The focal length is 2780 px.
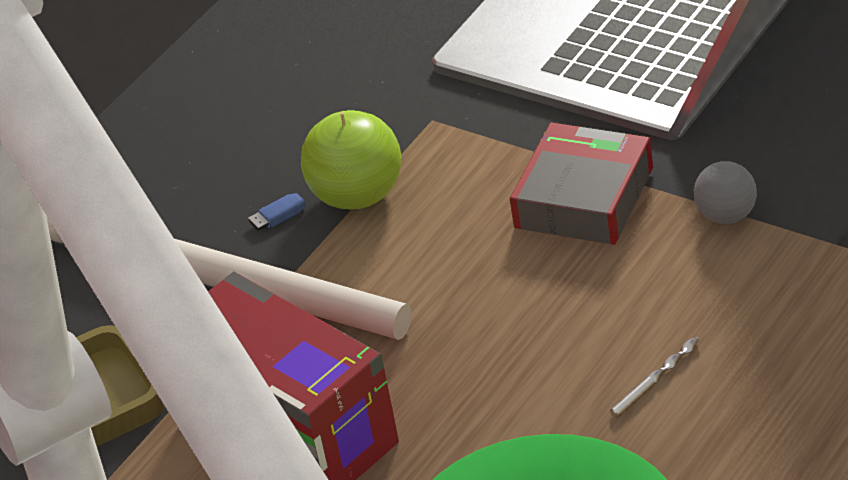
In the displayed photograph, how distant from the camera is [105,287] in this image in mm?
1227

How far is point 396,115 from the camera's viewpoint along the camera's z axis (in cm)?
205.0

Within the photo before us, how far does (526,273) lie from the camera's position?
1900 mm

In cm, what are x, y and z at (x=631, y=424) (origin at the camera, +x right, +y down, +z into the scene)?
(13.3, 11.8, 178.1)

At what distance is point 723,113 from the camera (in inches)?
78.80

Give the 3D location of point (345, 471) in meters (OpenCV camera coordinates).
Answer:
(-0.050, 0.147, 1.764)

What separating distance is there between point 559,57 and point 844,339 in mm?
359

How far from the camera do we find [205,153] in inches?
80.59

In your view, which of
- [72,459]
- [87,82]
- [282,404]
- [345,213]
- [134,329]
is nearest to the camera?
[134,329]

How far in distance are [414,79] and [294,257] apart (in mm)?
203

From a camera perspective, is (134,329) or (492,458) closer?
(134,329)

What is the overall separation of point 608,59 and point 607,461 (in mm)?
406

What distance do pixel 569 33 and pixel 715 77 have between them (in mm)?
156

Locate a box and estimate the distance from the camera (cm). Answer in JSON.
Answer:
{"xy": [582, 183], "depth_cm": 191.6}

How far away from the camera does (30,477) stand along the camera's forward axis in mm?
1628

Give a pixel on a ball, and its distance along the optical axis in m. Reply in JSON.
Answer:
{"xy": [725, 192], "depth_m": 1.880}

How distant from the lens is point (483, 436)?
179.1cm

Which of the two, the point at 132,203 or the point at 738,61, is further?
the point at 738,61

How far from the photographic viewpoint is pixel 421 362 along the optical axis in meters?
1.849
